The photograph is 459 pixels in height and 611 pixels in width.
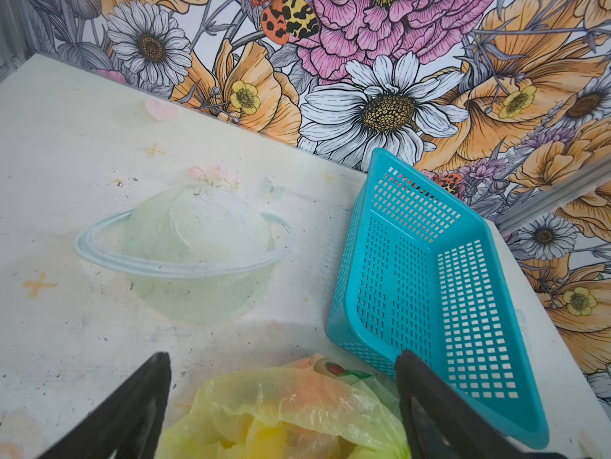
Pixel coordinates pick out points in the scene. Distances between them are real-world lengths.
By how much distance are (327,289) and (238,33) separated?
40.6 centimetres

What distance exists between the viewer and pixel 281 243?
1.309 feet

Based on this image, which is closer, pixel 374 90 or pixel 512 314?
pixel 512 314

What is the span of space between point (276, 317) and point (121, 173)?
275mm

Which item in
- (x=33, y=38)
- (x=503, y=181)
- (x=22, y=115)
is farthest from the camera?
(x=503, y=181)

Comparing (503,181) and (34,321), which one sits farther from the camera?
(503,181)

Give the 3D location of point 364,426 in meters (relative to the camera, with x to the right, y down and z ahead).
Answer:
(0.044, 0.141, 0.207)

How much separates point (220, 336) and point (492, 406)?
34.5 cm

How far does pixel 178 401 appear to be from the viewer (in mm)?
242

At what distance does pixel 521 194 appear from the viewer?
770 mm

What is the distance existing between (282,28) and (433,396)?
0.480 meters

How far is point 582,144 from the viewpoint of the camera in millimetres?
646

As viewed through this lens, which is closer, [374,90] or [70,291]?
[70,291]

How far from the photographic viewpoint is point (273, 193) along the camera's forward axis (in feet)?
1.463

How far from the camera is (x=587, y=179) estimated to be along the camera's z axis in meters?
0.708

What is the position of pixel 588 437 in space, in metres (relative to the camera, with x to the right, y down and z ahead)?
(0.488, 0.336, 0.506)

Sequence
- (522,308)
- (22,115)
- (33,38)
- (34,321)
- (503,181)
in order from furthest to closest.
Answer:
(503,181), (522,308), (33,38), (22,115), (34,321)

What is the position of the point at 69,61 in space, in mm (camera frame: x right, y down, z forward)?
(-406, -270, 399)

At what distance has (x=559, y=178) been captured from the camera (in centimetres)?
73.0

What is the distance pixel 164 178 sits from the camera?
1.166 ft

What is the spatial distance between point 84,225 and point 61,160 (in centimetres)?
9.6

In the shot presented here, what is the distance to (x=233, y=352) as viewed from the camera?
28.8cm

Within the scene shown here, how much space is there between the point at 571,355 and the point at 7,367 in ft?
3.063
